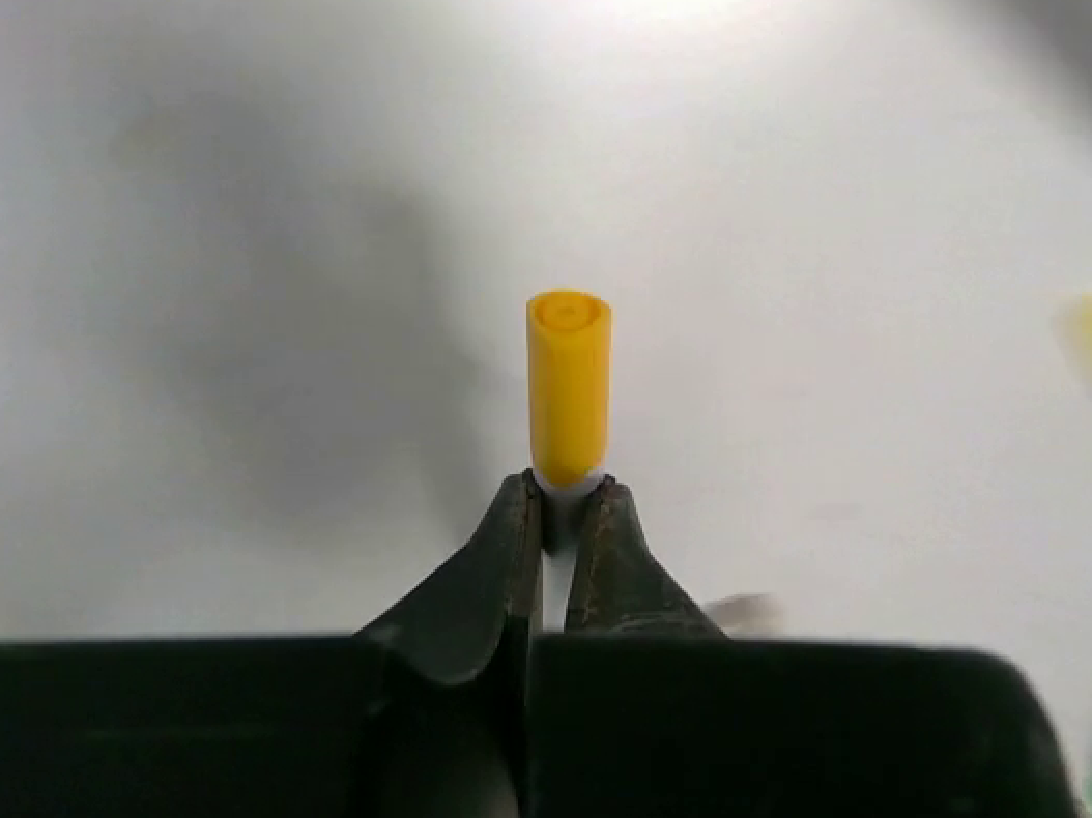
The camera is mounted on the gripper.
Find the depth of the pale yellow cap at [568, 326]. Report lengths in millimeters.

112 mm.

